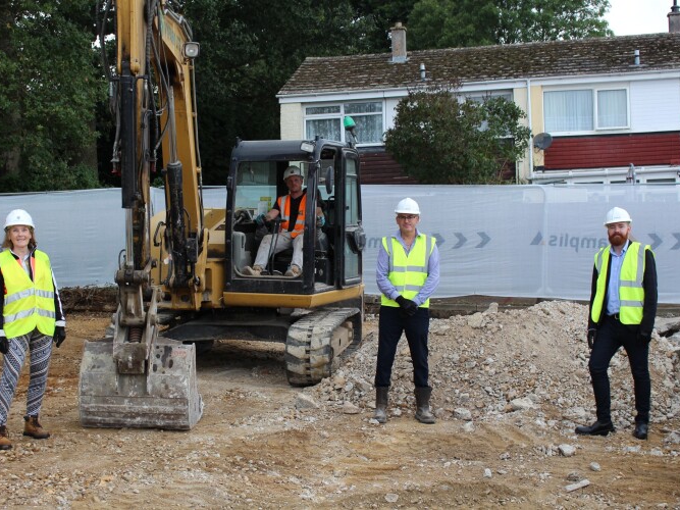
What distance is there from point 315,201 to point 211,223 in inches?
67.3

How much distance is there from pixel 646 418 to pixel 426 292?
2.06m

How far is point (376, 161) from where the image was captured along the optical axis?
22912 mm

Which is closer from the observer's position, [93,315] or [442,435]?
[442,435]

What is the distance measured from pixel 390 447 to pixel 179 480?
1.81 meters

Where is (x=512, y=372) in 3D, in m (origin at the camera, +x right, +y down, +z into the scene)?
(1.70, 1.16, 8.64)

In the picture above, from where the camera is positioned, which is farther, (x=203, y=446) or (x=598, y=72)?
(x=598, y=72)

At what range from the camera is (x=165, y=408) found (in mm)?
6925

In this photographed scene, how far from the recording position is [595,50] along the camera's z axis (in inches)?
902

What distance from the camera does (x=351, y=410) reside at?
25.8 ft

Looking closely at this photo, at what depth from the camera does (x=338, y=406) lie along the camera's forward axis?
8056 millimetres

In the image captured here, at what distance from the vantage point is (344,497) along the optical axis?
565 cm

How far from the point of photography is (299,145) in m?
9.41

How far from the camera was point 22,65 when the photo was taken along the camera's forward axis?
17.8m

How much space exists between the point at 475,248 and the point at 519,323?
4.15 m

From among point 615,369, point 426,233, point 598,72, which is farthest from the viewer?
point 598,72

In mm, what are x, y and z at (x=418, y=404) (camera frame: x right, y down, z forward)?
(686, 1306, 7650)

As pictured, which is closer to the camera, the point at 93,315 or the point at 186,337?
the point at 186,337

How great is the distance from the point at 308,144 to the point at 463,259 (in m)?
5.35

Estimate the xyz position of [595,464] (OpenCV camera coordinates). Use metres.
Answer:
(1.84, 1.51, 6.31)

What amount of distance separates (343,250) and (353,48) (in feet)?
68.6

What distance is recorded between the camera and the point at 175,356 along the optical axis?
7.00 metres

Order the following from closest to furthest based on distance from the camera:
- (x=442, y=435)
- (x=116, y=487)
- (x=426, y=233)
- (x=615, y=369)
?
1. (x=116, y=487)
2. (x=442, y=435)
3. (x=615, y=369)
4. (x=426, y=233)
